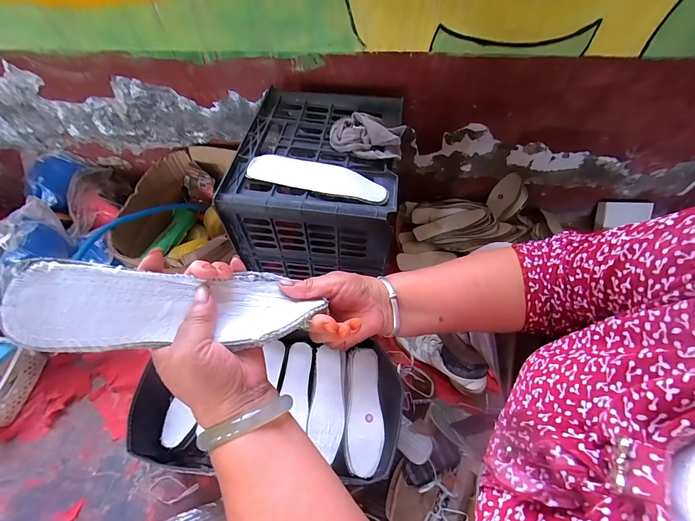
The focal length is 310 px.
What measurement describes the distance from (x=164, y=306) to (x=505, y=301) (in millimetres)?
316

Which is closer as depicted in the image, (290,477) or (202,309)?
(290,477)

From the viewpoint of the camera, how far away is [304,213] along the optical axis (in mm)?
459

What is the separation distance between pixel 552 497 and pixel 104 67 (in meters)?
1.062

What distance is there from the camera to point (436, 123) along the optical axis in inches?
31.67

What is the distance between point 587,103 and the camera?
2.439 ft

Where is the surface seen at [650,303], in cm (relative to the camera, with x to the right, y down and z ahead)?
(21.4, 3.1, 22.0)

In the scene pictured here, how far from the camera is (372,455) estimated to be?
0.573 m

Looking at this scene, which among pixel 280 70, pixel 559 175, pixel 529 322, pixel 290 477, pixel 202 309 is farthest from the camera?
pixel 559 175

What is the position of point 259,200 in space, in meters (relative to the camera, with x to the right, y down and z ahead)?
(-0.132, -0.091, 0.465)

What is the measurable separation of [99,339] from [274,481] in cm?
15.3

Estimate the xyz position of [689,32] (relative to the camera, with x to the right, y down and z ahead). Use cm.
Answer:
(69.0, -46.0, 62.8)

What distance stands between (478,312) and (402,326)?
0.081 meters

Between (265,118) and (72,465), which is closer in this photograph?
(265,118)

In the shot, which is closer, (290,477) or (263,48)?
(290,477)

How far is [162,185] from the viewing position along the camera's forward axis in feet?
2.743

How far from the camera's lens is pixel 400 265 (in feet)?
2.911

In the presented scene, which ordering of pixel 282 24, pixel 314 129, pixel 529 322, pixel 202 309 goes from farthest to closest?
1. pixel 282 24
2. pixel 314 129
3. pixel 529 322
4. pixel 202 309

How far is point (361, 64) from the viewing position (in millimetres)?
690

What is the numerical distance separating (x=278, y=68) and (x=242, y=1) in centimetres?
13.2

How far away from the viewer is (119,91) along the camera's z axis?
2.525ft

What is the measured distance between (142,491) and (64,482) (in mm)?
174

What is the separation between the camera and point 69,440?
0.702m
